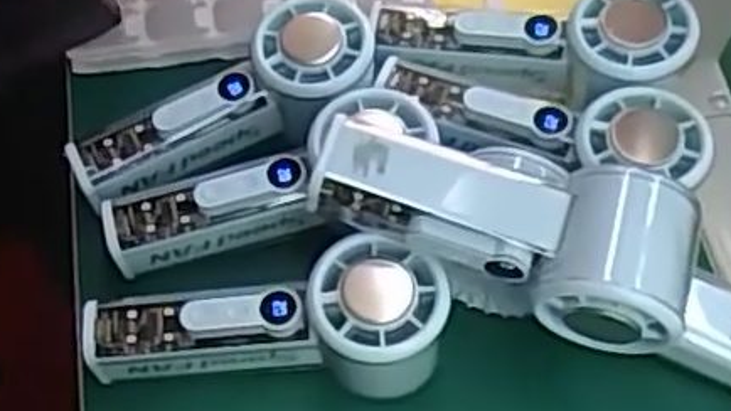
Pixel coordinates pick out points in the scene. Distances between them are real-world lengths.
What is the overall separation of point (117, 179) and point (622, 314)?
0.761 feet

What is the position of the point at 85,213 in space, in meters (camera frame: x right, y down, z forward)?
(-0.131, 0.004, 0.478)

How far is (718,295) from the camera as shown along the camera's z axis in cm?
45.8

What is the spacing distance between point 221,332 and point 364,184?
0.286ft

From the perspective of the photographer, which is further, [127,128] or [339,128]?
[127,128]

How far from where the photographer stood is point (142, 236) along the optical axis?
1.519ft

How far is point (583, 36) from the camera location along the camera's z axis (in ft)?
1.642

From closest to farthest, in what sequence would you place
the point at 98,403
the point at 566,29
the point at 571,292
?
the point at 571,292
the point at 98,403
the point at 566,29

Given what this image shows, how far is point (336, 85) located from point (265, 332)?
0.122 meters

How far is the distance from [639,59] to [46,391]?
2.770 ft

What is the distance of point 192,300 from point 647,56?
23.3 centimetres

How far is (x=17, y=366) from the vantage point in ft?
3.683

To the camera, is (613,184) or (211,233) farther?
(211,233)

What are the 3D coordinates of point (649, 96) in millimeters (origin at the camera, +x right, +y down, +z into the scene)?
(126, -49, 479)

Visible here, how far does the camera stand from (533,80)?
1.708ft

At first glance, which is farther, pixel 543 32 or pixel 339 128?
pixel 543 32

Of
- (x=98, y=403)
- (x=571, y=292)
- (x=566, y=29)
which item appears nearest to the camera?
(x=571, y=292)

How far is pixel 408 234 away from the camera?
422mm

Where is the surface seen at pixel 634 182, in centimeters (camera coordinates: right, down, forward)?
(10.2, -0.9, 41.1)

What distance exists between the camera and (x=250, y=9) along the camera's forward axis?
0.554m

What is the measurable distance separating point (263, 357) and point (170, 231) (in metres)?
0.072

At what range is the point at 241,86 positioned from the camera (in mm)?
490

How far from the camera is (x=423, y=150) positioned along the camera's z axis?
42.1 centimetres
